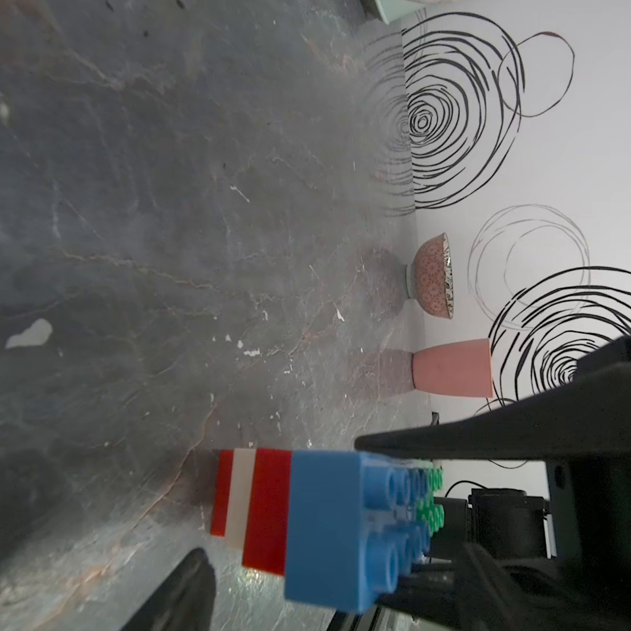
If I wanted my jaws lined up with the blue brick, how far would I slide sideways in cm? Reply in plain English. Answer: Measured left/right from the fingertips, the blue brick sits 0.6 centimetres to the right.
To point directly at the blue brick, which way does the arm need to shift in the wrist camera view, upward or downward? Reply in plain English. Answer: In my own camera frame, to point at the blue brick I have to go up.
